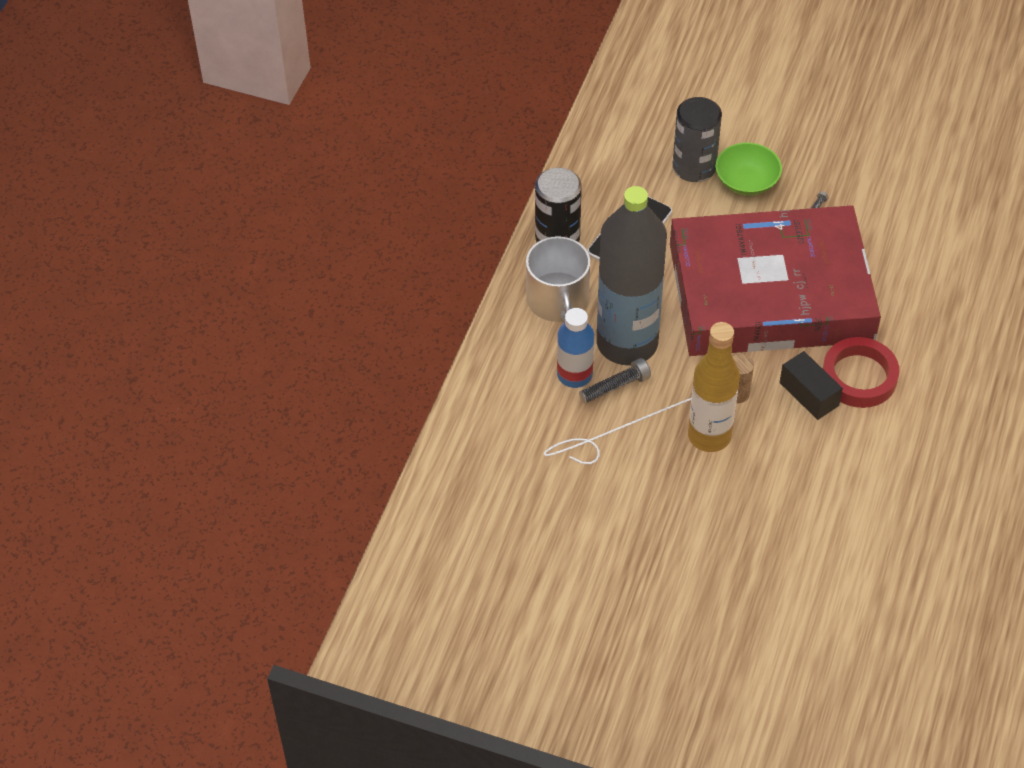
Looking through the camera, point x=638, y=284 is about 8.9ft away.
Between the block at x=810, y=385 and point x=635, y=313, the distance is 0.9ft.
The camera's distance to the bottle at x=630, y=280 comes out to 8.9ft.
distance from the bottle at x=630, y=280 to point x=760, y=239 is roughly 1.0ft
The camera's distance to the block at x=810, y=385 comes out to 9.1ft.
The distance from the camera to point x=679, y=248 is 9.6ft.
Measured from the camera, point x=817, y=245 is 9.6ft away.
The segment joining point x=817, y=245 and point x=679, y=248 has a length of 0.6ft.
